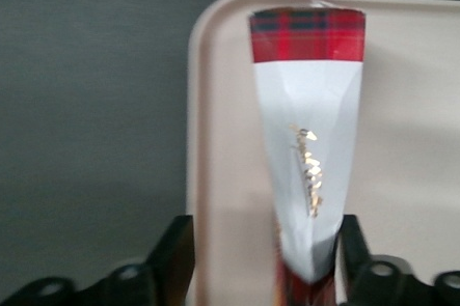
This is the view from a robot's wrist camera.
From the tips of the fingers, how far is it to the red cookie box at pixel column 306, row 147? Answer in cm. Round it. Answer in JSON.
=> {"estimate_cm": 5}
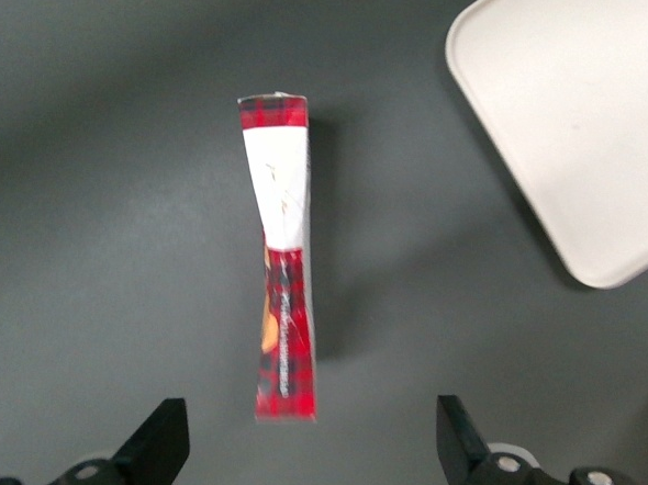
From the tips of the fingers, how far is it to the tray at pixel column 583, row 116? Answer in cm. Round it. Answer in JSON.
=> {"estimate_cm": 33}
